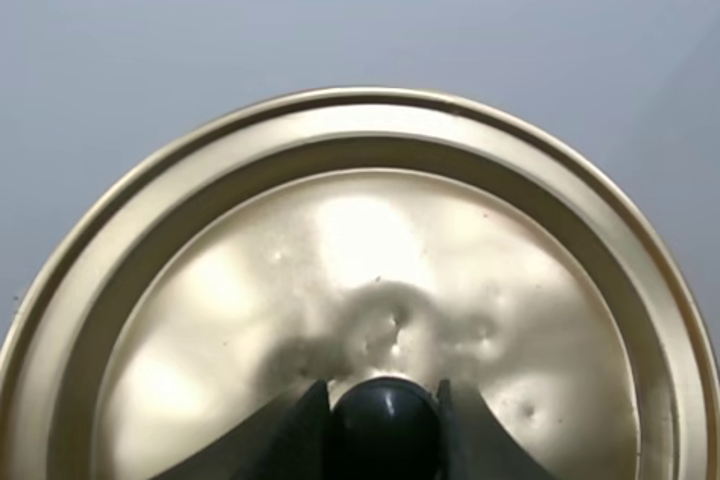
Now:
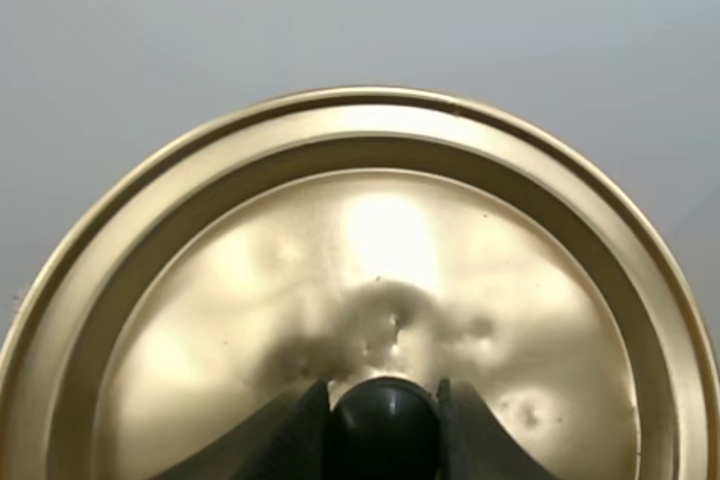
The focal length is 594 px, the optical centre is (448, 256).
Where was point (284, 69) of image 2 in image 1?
[182, 55]
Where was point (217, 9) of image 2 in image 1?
[98, 1]
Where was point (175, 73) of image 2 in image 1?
[64, 74]
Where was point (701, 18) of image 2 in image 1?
out of view
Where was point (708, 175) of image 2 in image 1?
[628, 109]
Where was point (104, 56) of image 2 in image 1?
out of view
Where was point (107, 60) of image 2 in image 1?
out of view
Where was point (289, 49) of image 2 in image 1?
[183, 34]
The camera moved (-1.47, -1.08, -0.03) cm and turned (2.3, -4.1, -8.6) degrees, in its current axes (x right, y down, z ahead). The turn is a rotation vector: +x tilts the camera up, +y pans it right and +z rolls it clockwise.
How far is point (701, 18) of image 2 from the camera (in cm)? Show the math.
Same point in image 1: out of view, so can't triangulate
Depth by eye ≈ 47.2 cm
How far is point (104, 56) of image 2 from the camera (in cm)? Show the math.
Same point in image 1: out of view, so can't triangulate
Depth by eye ≈ 37.9 cm
